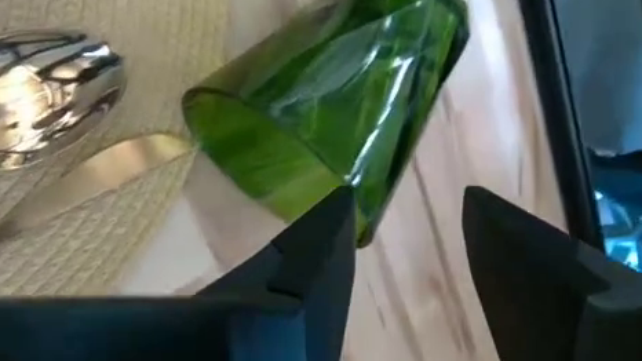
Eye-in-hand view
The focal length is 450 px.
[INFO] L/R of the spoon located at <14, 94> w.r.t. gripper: Left.
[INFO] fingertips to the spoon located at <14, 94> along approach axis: 3.6 centimetres.
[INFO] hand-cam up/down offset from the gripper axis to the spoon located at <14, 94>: Up by 1.9 centimetres.
